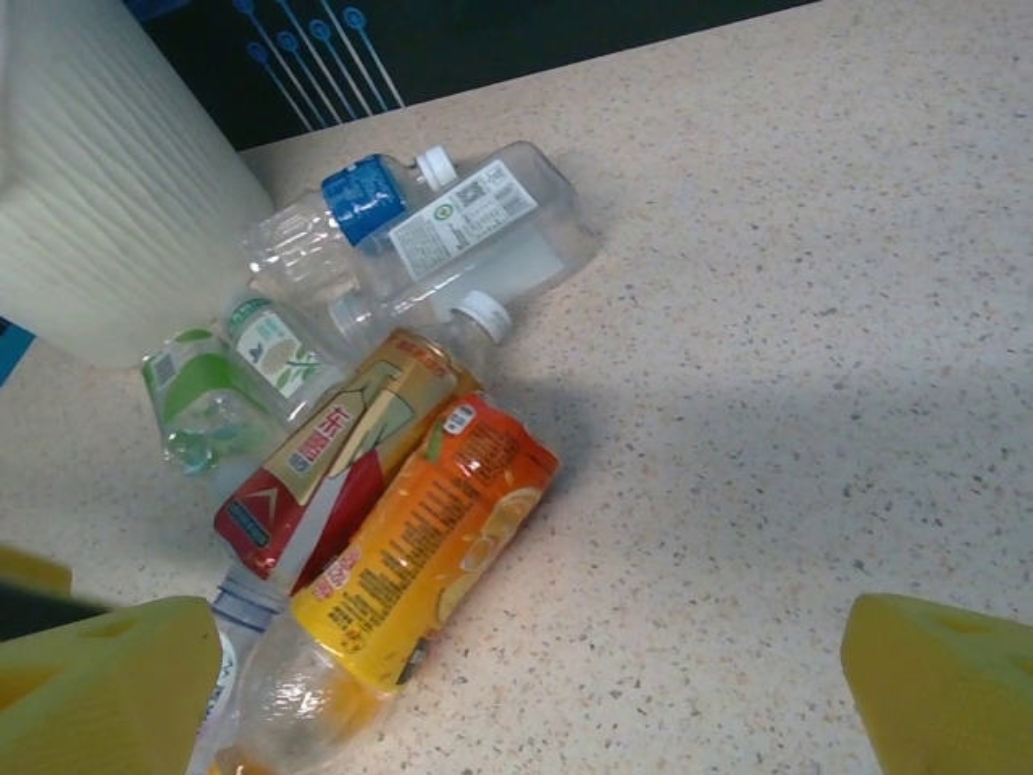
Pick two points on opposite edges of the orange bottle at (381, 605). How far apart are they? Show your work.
Real span ≈ 5.2 cm
Opposite edges: (330, 563), (425, 640)
Span in pixels = √((425 − 330)² + (640 − 563)²) = 122 px
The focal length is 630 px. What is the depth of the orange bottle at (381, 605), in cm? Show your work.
Depth = focal length × real span / span in pixels = 630 × 5.2 / 122 = 26.9 cm
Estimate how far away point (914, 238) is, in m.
0.318
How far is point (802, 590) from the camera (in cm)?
25.2
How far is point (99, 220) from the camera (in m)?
0.421
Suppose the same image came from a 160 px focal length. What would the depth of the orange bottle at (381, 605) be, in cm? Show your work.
Depth = focal length × real span / span in pixels = 160 × 5.2 / 122 = 6.8 cm
